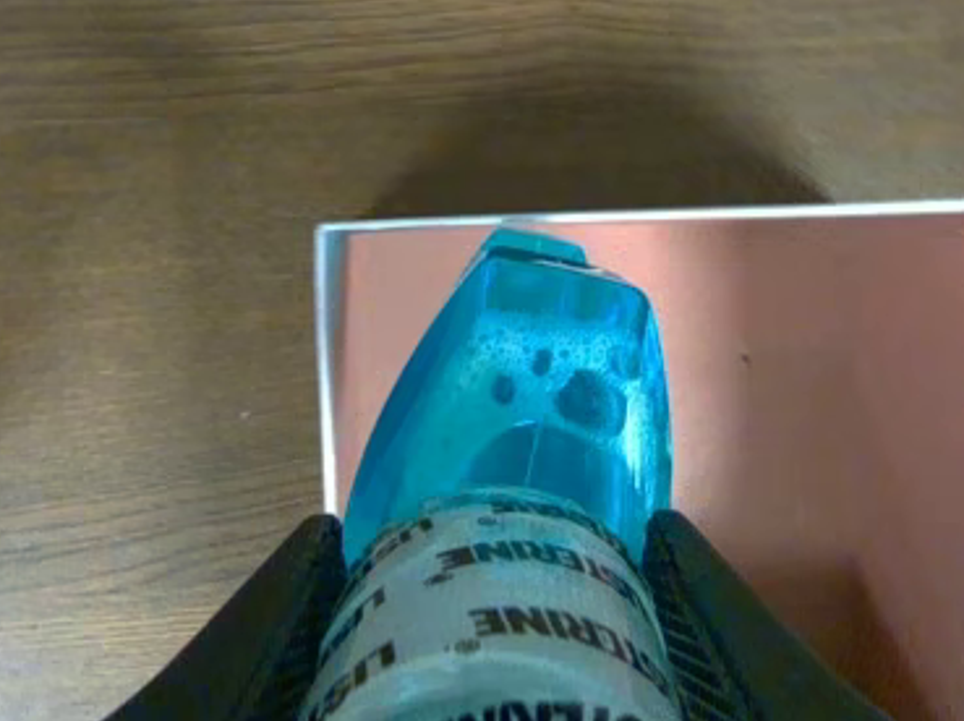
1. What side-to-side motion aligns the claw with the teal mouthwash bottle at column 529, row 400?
right: 4 mm
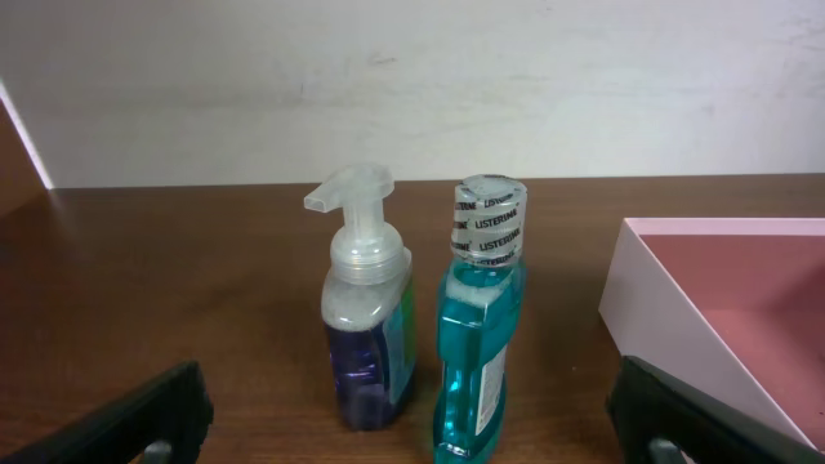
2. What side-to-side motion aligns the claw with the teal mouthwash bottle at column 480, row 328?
right: 29 mm
